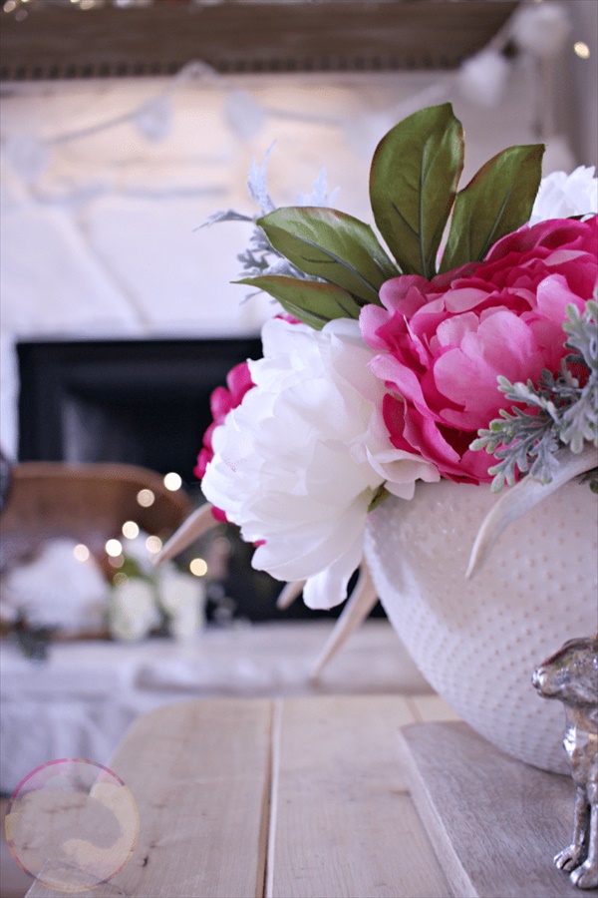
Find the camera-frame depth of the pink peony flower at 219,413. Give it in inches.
28
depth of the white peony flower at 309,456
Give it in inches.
24
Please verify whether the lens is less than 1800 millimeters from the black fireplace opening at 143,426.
no
